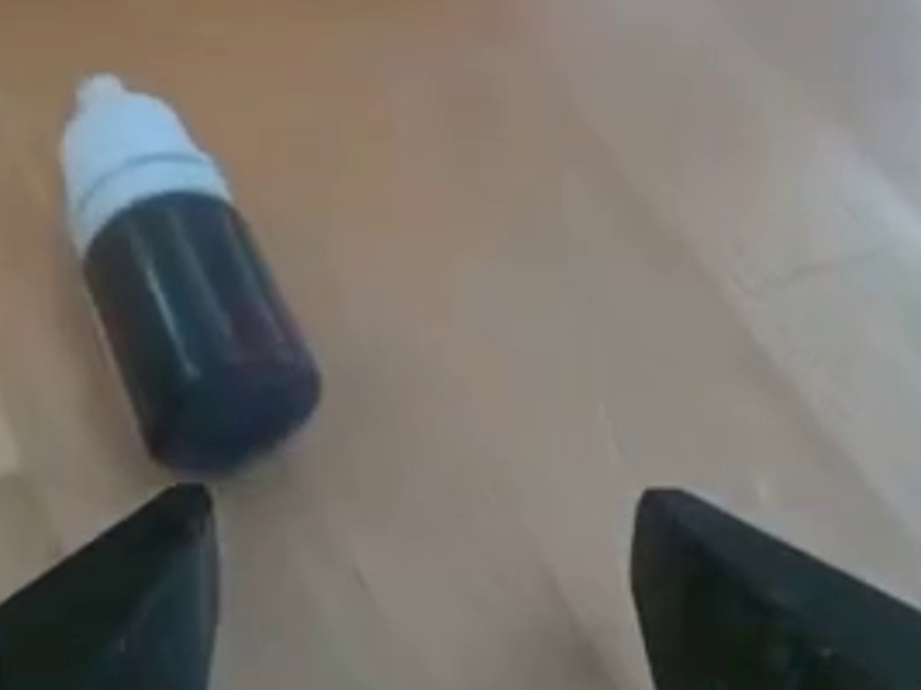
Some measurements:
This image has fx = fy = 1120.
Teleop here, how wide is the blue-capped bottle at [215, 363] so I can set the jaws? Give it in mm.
16
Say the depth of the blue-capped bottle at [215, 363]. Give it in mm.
99
